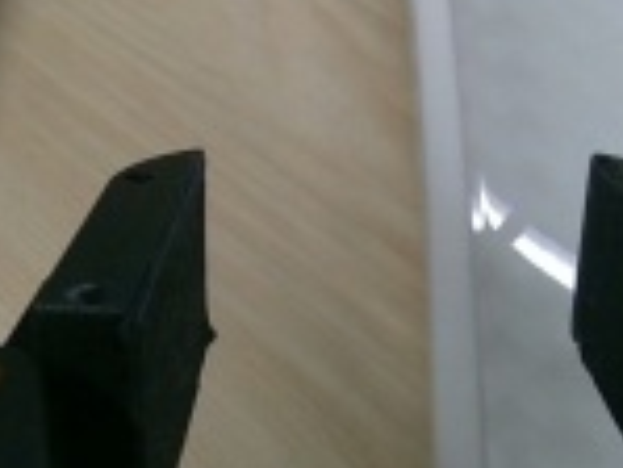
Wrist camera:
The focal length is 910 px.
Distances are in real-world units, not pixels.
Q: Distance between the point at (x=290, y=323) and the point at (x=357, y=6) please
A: 3.3 inches
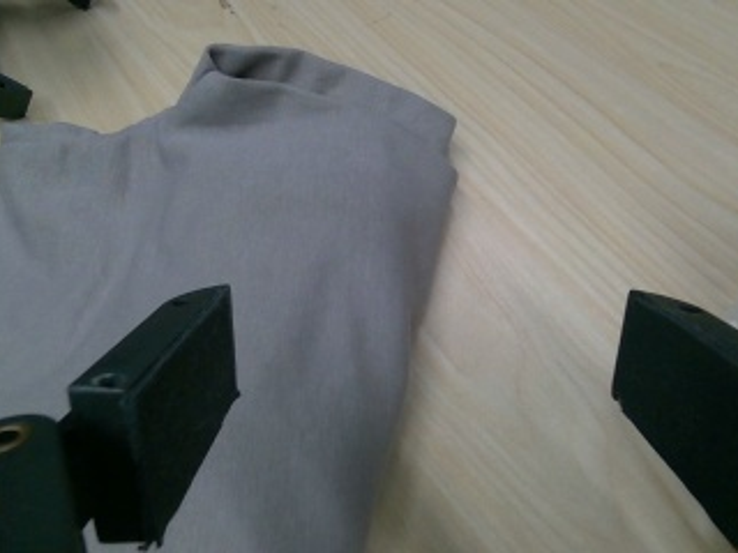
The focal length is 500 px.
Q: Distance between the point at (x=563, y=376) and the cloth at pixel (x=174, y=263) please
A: 5.7 inches
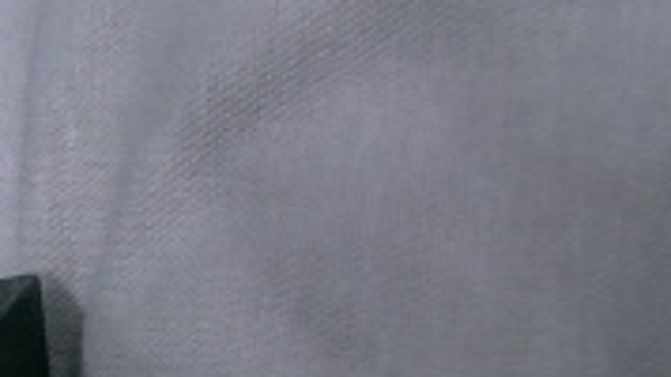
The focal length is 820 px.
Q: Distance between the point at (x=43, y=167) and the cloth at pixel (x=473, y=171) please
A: 1.7 inches
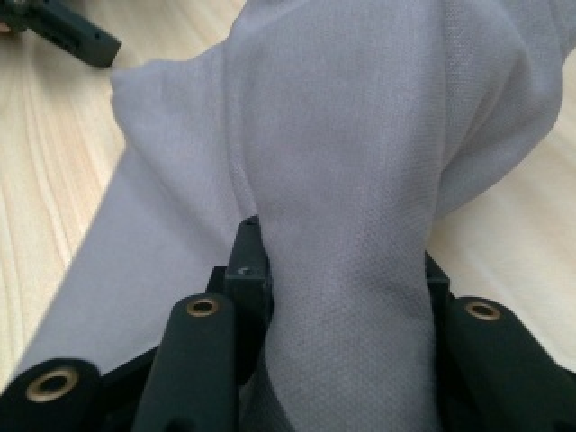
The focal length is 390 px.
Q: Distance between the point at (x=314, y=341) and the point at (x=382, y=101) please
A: 1.8 inches
